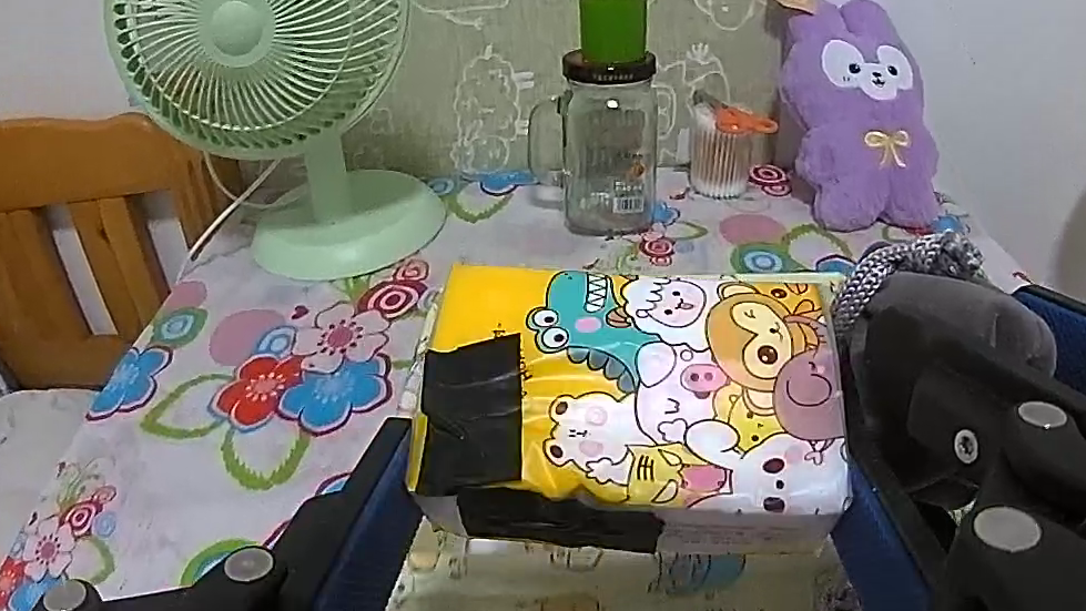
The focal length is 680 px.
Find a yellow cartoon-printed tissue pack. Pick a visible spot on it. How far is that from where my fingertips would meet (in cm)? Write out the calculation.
Where the fingertips would meet: at (618, 429), depth ≈ 13.1 cm
Yellow cartoon-printed tissue pack: at (604, 409), depth ≈ 11.2 cm
Forward = object depth − fingertip depth = 11.2 − 13.1 = -1.9 cm
Right of the fingertips ≈ -0.2 cm
Down from the fingertips ≈ -0.8 cm
Straight-line distance = √(forward² + right² + down²) = √((-1.9)² + (-0.2)² + (-0.8)²) = 2.1 cm
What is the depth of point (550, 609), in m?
0.190
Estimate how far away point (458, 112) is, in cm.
64.4
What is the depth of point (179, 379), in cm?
38.9
